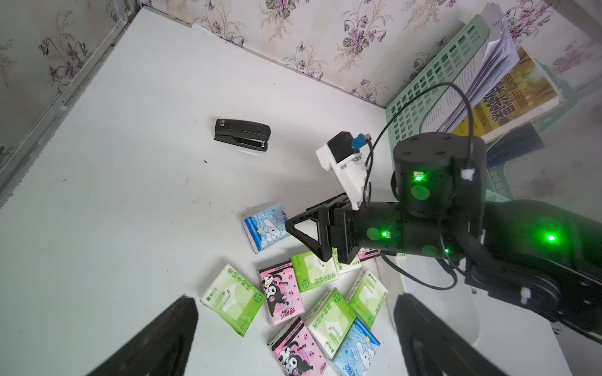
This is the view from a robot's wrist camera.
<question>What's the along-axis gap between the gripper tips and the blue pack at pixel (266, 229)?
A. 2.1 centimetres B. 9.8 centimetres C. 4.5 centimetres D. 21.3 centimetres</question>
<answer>D</answer>
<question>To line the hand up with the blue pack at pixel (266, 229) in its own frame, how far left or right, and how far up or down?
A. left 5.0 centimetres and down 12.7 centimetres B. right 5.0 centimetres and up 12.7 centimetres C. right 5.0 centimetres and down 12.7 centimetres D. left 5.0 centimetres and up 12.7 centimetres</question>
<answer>A</answer>
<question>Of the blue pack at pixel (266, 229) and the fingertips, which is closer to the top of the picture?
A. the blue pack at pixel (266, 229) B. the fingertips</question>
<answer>A</answer>
